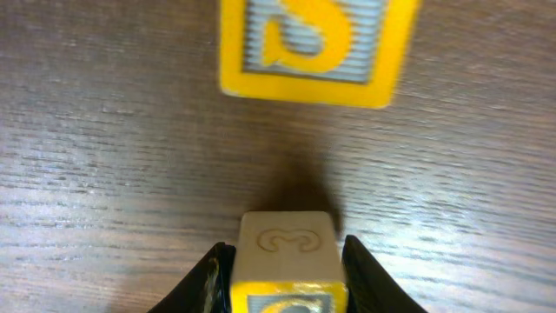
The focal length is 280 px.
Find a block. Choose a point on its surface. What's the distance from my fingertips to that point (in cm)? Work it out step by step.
Where the fingertips would meet: pixel (275, 257), depth ≈ 9.5 cm
Block: pixel (288, 277), depth ≈ 7.0 cm
Ahead = object depth - fingertip depth = 7.0 - 9.5 = -2.5 cm
Right of the fingertips ≈ 0.4 cm
Down from the fingertips ≈ -0.4 cm
Total distance = √(ahead² + right² + down²) = √((-2.5)² + 0.4² + (-0.4)²) = 2.6 cm
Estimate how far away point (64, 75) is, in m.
0.080
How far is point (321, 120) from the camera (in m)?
0.085
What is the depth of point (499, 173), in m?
0.092
